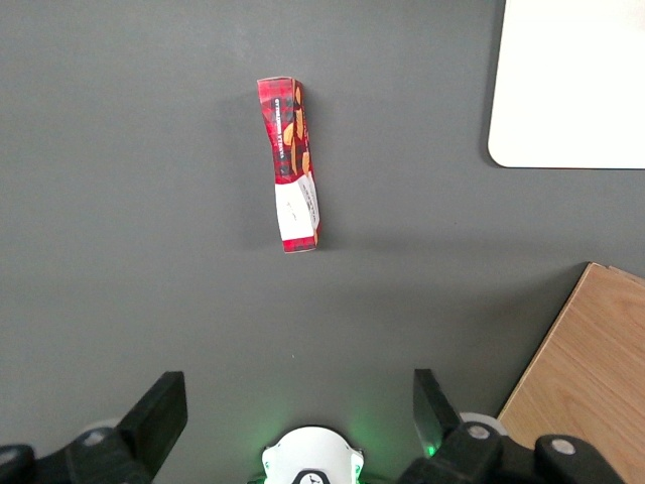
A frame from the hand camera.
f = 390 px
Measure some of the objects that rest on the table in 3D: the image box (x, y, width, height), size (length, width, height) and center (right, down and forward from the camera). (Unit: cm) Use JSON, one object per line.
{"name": "red snack packet", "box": [258, 77, 61, 176], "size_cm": [21.3, 5.1, 10.5], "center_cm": [-3.7, -9.9, 52.3]}

